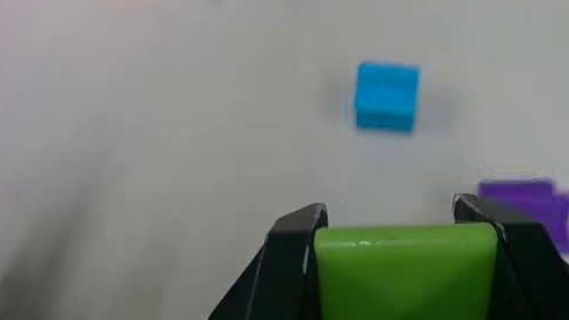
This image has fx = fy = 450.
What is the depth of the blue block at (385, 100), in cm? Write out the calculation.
True span: about 3.3 cm
Edge pixels: (383, 128), (389, 65)
Apparent span = sqrt((389 - 383)^2 + (128 - 65)^2) = 63 px
Distance from the camera = focal length * true span / apparent span = 450 * 3.3 / 63 = 23.6 cm
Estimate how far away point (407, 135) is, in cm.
23.6
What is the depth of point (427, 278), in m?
0.073
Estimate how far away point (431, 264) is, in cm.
7.2
